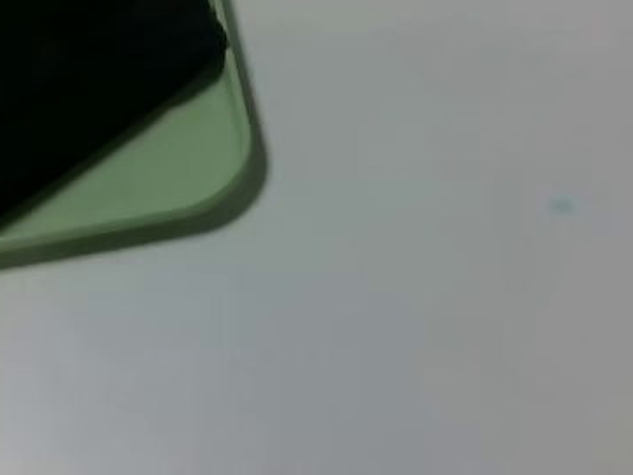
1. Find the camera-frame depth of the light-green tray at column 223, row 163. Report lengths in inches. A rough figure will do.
approx. 17 inches
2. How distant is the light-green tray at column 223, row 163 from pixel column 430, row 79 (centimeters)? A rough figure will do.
approx. 10 centimeters
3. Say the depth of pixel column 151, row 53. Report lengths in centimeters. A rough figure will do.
approx. 43 centimeters
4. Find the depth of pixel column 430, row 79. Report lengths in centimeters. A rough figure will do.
approx. 45 centimeters
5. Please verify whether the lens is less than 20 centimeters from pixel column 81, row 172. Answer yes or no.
no
